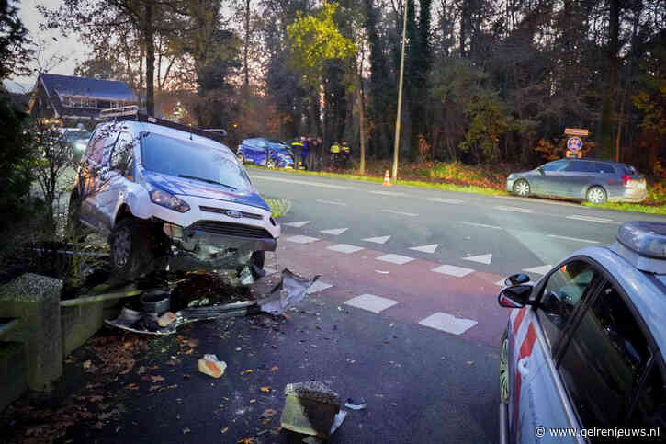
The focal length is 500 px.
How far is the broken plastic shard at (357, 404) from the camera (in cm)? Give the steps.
Edges: (344, 402), (366, 406)
True span ≈ 17.4 cm
Apparent span = sqrt((366 - 344)^2 + (406 - 402)^2) = 22 px
Depth = focal length * true span / apparent span = 500 * 17.4 / 22 = 395.5 cm
